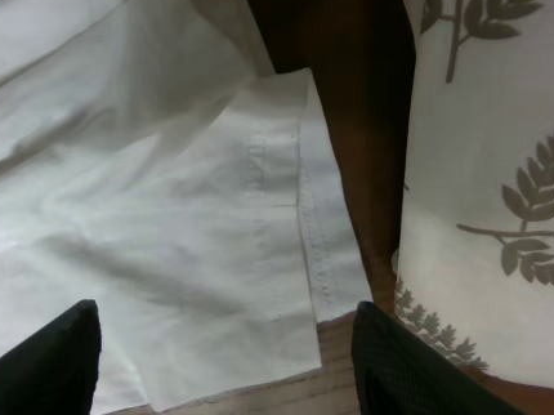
Would you say the fern-print cloth near (x=519, y=294) is left or right of the gripper?
right
if the hand moves 1 cm straight ahead, does it still fall short of the fern-print cloth near (x=519, y=294)
Reply YES or NO.
YES.
